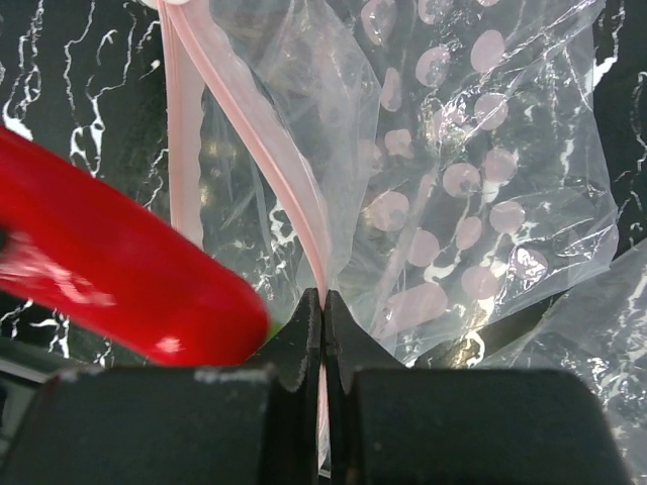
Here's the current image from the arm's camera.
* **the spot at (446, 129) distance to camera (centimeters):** 29
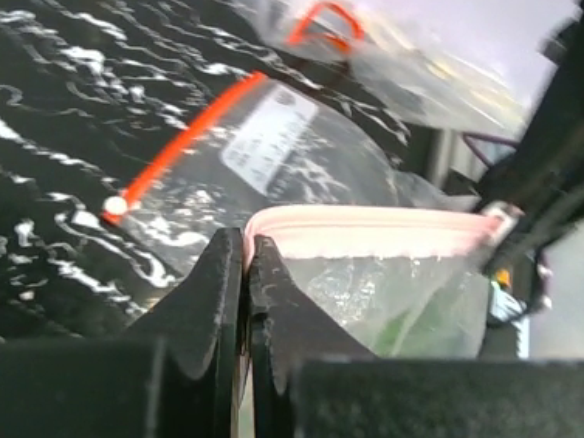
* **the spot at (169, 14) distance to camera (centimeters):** 66
